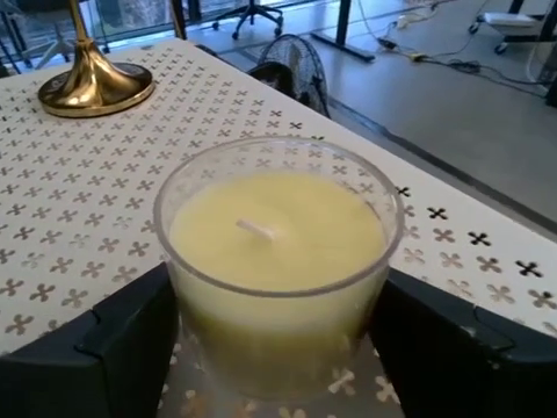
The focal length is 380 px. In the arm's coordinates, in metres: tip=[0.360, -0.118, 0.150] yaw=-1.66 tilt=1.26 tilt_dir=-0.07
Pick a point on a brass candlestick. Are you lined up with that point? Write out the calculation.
Brass candlestick: pixel (99, 88)
Where the gripper would land, going straight down: (277, 286)
Offset right in the picture ≈ -0.088 m
Offset up in the picture ≈ 0.129 m
Picture right, in the arm's axes = (cos(yaw), sin(yaw)) = (cos(-1.66), sin(-1.66)) = (-0.089, -0.996)
Picture up, in the arm's axes = (-sin(yaw), cos(yaw)) = (0.996, -0.089)
Move = offset right × picture right + offset up × picture up = -0.088 × (-0.089, -0.996) + 0.129 × (0.996, -0.089) = (0.136, 0.076) m
Goal = tip + move = (0.360, -0.118) + (0.136, 0.076) = (0.496, -0.042) m
Distance to move = √(0.136² + 0.076²) = 0.156 m
Lined up (within 0.02 m)? 0.156 ≥ 0.02, so no
